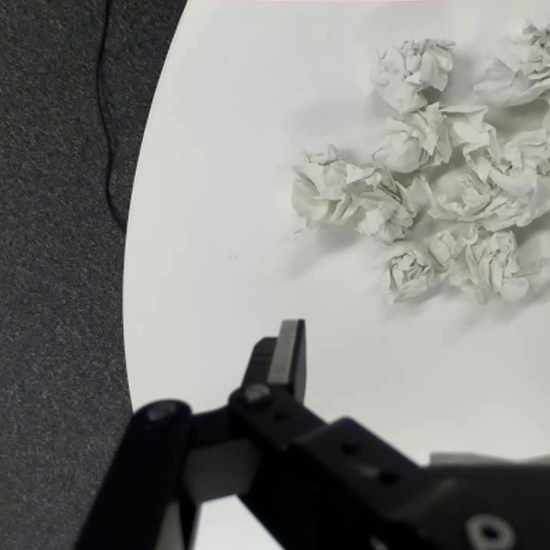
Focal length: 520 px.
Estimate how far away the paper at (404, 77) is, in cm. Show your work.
Actual size ≈ 4.6 cm
Edge pixels: (378, 90), (452, 55)
Apparent size = √((452 - 378)² + (90 - 55)²) = 82 px
Depth = focal length × actual size / apparent size = 520 × 4.6 / 82 = 29.2 cm
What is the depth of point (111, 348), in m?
1.347
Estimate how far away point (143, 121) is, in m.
1.110
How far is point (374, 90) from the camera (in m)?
0.333
